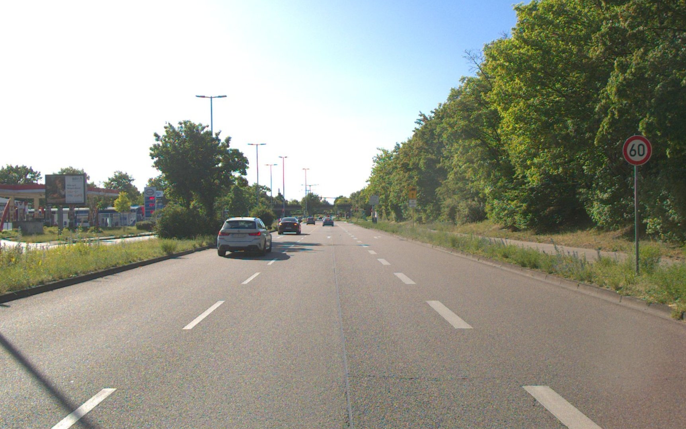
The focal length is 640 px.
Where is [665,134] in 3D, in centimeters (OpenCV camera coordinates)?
(774, -184, 1536)

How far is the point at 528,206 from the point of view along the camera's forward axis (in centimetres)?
3235

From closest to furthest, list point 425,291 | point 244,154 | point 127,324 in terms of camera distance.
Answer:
point 127,324
point 425,291
point 244,154

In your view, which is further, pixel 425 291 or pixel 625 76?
pixel 625 76

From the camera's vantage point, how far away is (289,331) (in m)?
8.82

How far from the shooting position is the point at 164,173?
3650 centimetres

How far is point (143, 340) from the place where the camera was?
26.4 feet

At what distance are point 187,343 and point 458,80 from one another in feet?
110

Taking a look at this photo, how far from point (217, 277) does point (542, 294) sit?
8207 millimetres

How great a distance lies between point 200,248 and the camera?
2905cm

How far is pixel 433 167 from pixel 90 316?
56.4m

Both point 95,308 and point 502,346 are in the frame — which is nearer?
point 502,346

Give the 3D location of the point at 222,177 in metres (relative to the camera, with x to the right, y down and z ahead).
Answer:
(-8.05, -2.35, 43.09)

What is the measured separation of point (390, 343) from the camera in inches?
312

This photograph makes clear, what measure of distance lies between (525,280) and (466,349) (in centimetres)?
854

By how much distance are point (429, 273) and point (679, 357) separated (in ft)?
34.8

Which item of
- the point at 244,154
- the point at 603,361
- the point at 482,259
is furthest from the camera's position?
the point at 244,154

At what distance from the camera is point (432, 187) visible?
213 feet

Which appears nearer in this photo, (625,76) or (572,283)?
(572,283)

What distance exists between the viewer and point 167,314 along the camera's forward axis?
10.3m

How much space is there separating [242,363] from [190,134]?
104 ft

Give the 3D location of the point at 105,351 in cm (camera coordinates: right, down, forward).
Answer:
(-271, 150, 738)

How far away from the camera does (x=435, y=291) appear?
43.8ft
